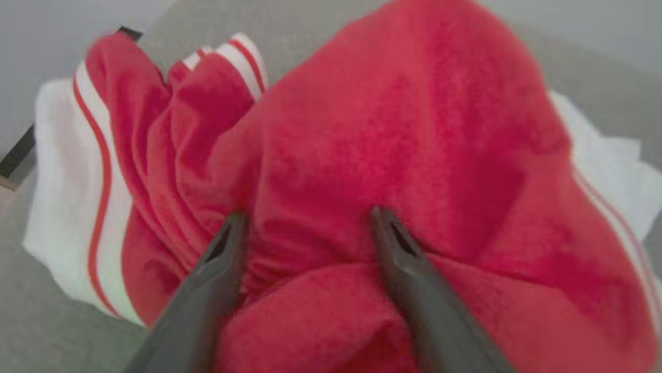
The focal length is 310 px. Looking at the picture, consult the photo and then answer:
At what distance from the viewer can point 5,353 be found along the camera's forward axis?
0.12 m

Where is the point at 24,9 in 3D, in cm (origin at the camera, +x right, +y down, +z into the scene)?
(-48.6, -28.0, 42.5)

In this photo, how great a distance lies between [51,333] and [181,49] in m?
0.18

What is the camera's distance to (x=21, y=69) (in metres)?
0.47

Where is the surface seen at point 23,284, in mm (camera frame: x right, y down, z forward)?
(-149, 48, 137)

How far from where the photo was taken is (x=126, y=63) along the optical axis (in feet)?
0.42

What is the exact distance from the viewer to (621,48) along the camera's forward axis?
32.1 cm

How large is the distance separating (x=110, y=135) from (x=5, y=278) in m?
0.10

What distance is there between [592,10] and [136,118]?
1.354 ft

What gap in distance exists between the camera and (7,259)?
0.465 ft

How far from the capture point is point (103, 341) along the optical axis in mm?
130

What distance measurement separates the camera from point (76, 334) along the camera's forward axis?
0.13 metres

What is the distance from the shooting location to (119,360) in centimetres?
12.8

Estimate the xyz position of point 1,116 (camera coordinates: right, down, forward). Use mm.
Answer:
(-576, -121, 477)

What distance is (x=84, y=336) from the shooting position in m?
0.13
